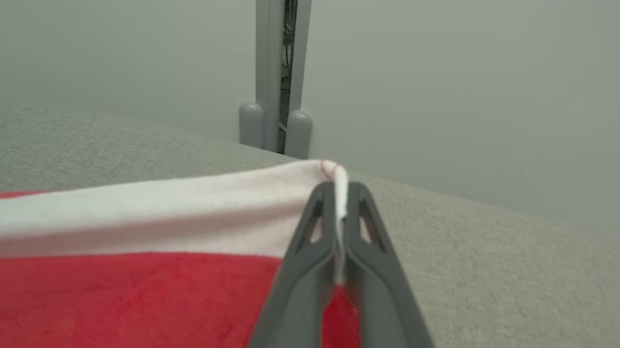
What distance separates the spot at pixel (x=464, y=104) from the camera?
(A) 512 mm (B) 870 mm (C) 301 mm (D) 177 mm
A
How far into the scene is the spot at pixel (x=327, y=132), counting from the camera?
(A) 369 mm (B) 1574 mm (C) 599 mm (D) 971 mm
C
Please compute the straight-line distance between the spot at pixel (x=424, y=236) and the spot at pixel (x=594, y=175).
(A) 216 mm (B) 438 mm
B
